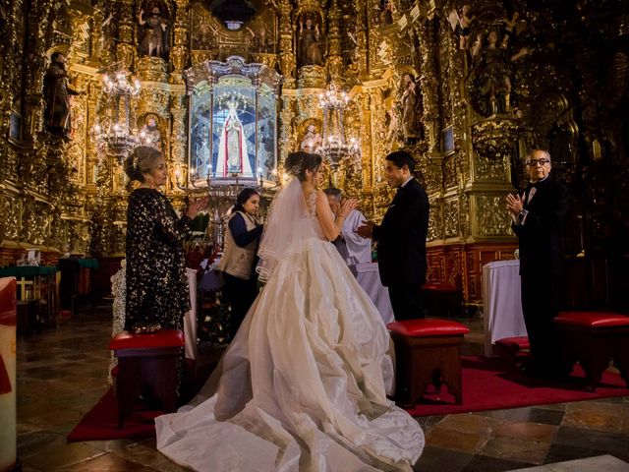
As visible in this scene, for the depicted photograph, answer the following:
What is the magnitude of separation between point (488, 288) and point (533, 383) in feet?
5.21

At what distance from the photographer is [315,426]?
253 cm

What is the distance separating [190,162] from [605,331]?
37.4ft

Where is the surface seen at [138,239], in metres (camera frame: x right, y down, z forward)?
(-1.19, 0.02, 3.19)

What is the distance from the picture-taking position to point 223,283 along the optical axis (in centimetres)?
582

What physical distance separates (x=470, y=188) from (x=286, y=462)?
7.25 m

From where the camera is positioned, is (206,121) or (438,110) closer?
(438,110)

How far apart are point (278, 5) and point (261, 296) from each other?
1307 cm

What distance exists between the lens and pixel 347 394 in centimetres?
289

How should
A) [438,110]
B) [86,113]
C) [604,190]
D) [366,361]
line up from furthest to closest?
[86,113], [438,110], [604,190], [366,361]

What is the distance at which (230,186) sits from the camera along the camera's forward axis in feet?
40.7

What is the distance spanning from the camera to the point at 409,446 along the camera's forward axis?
246 centimetres

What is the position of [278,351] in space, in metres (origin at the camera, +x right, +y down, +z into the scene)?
(-0.22, 0.71, 2.90)

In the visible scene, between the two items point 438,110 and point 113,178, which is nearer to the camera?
point 438,110

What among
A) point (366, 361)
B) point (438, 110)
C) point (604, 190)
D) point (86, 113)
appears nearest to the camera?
point (366, 361)

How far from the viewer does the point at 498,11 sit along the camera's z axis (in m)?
8.23

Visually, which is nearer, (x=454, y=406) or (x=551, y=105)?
(x=454, y=406)

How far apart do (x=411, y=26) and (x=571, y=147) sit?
4.39 metres

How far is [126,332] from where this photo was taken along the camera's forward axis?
317 cm

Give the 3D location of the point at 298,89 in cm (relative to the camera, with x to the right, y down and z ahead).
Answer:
(-47, -421, 1368)

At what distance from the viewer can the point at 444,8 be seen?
923 cm

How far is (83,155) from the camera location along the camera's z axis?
12.4 meters

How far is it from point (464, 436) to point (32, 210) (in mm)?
8989
